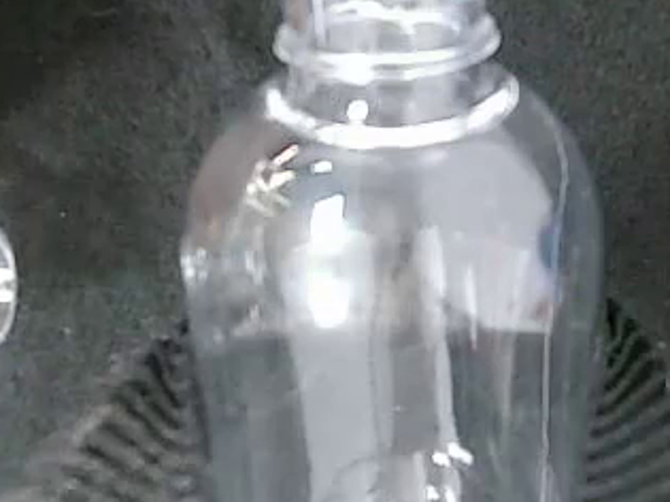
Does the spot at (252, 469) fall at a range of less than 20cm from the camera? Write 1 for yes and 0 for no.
1

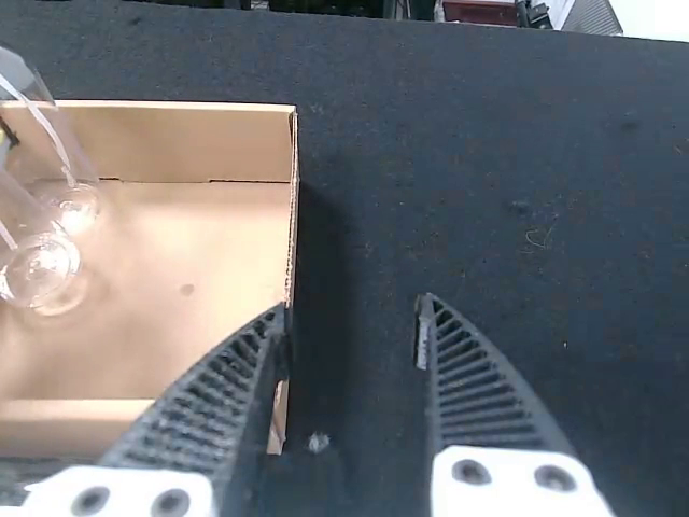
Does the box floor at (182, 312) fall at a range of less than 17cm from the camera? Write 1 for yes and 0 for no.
0

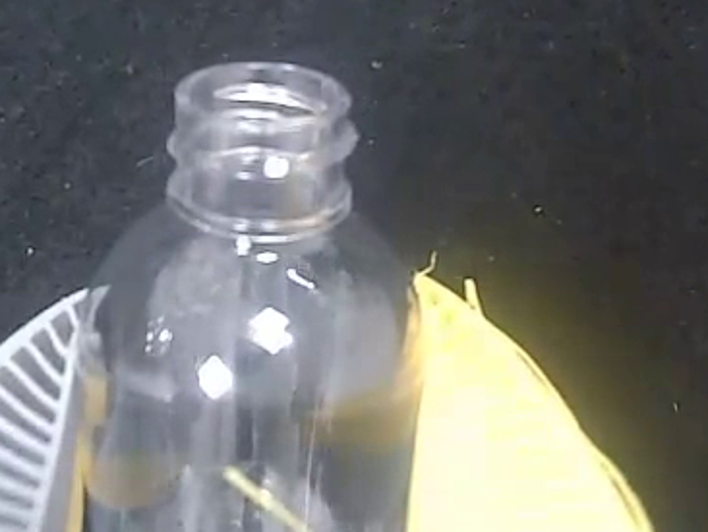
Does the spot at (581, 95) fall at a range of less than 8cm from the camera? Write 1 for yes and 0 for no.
0

